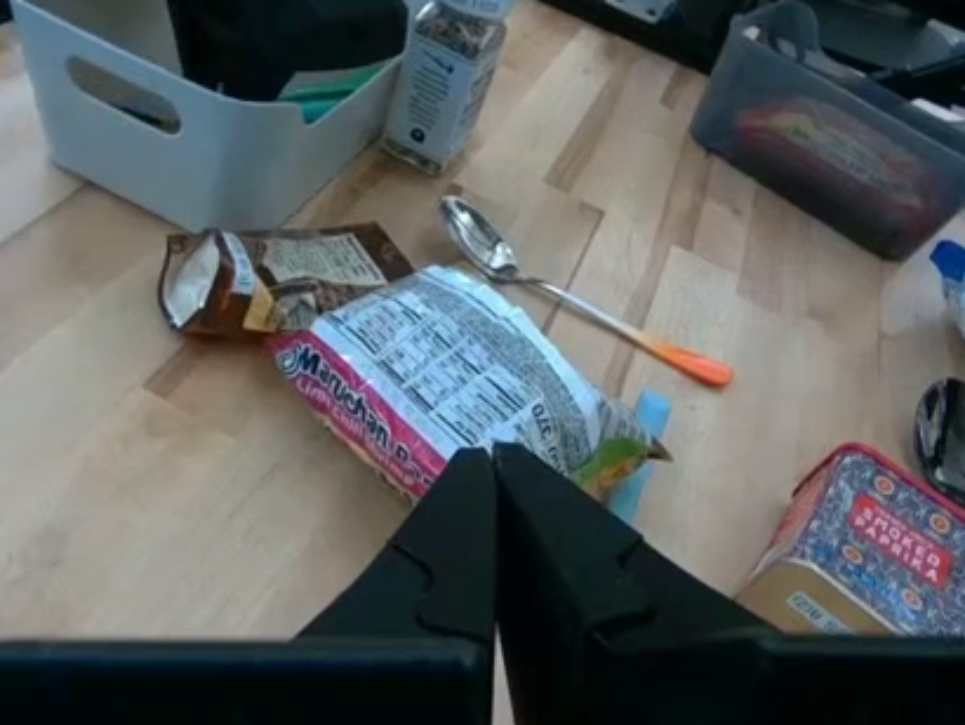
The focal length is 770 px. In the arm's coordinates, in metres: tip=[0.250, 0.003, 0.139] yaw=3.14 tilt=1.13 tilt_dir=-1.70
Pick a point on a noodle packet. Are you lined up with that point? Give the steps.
Noodle packet: at (250, 281)
Going straight down, the gripper lands: below the image
Offset right in the image ≈ -0.046 m
Offset up in the image ≈ 0.164 m
Image right, in the arm's axes = (cos(yaw), sin(yaw)) = (cos(3.14), sin(3.14)) = (-1.000, 0.002)
Image up, in the arm's axes = (-sin(yaw), cos(yaw)) = (-0.002, -1.000)
Move = offset right · image right + offset up · image up = -0.046 · (-1.000, 0.002) + 0.164 · (-0.002, -1.000) = (0.046, -0.164) m
Target = tip + move = (0.250, 0.003) + (0.046, -0.164) = (0.296, -0.161) m
Distance to move = √(0.046² + (-0.164)²) = 0.170 m
Lined up (within 0.02 m)? 0.170 ≥ 0.02, so no
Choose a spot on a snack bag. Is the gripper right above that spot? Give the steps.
Snack bag: at (427, 370)
Going straight down, the gripper lands: below the image
Offset right in the image ≈ 0.021 m
Offset up in the image ≈ 0.118 m
Image right, in the arm's axes = (cos(yaw), sin(yaw)) = (cos(3.14), sin(3.14)) = (-1.000, 0.002)
Image up, in the arm's axes = (-sin(yaw), cos(yaw)) = (-0.002, -1.000)
Move = offset right · image right + offset up · image up = 0.021 · (-1.000, 0.002) + 0.118 · (-0.002, -1.000) = (-0.021, -0.118) m
Target = tip + move = (0.250, 0.003) + (-0.021, -0.118) = (0.229, -0.115) m
Distance to move = √((-0.021)² + (-0.118)²) = 0.120 m
Lined up (within 0.02 m)? 0.120 ≥ 0.02, so no
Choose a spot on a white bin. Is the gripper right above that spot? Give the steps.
White bin: at (217, 161)
Going straight down, the gripper lands: below the image
Offset right in the image ≈ -0.069 m
Offset up in the image ≈ 0.212 m
Image right, in the arm's axes = (cos(yaw), sin(yaw)) = (cos(3.14), sin(3.14)) = (-1.000, 0.002)
Image up, in the arm's axes = (-sin(yaw), cos(yaw)) = (-0.002, -1.000)
Move = offset right · image right + offset up · image up = -0.069 · (-1.000, 0.002) + 0.212 · (-0.002, -1.000) = (0.069, -0.212) m
Target = tip + move = (0.250, 0.003) + (0.069, -0.212) = (0.319, -0.209) m
Distance to move = √(0.069² + (-0.212)²) = 0.223 m
Lined up (within 0.02 m)? 0.223 ≥ 0.02, so no
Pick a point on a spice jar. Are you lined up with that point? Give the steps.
Spice jar: at (460, 34)
Going straight down, the gripper lands: below the image
Offset right in the image ≈ 0.030 m
Offset up in the image ≈ 0.322 m
Image right, in the arm's axes = (cos(yaw), sin(yaw)) = (cos(3.14), sin(3.14)) = (-1.000, 0.002)
Image up, in the arm's axes = (-sin(yaw), cos(yaw)) = (-0.002, -1.000)
Move = offset right · image right + offset up · image up = 0.030 · (-1.000, 0.002) + 0.322 · (-0.002, -1.000) = (-0.031, -0.322) m
Target = tip + move = (0.250, 0.003) + (-0.031, -0.322) = (0.219, -0.319) m
Distance to move = √((-0.031)² + (-0.322)²) = 0.323 m
Lined up (within 0.02 m)? 0.323 ≥ 0.02, so no
